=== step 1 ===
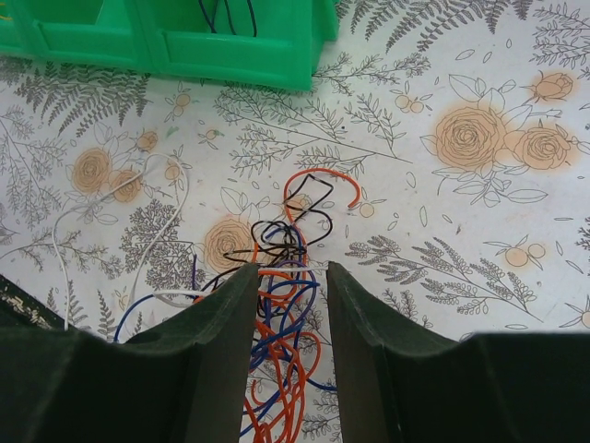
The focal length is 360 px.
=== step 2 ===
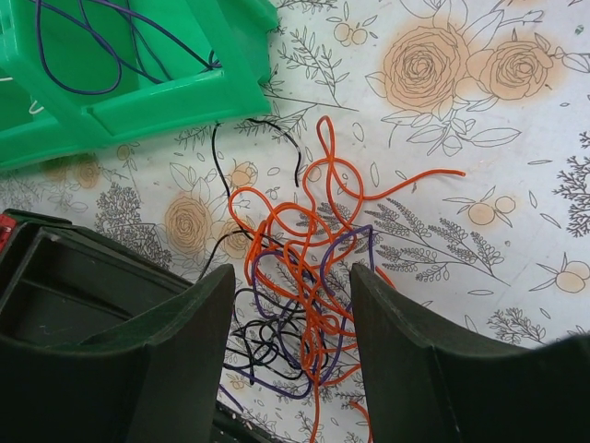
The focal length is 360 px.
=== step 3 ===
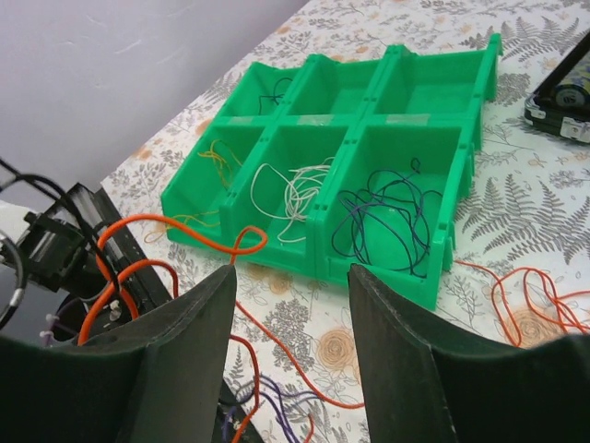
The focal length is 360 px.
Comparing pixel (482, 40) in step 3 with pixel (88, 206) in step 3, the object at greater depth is pixel (88, 206) in step 3.
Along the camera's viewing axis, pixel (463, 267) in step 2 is 179 mm out.
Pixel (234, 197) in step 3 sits 422 mm from the camera.
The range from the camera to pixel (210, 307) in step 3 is 103 mm.
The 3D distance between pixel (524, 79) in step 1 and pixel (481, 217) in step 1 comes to 91 mm.
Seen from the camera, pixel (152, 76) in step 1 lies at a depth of 303 mm.
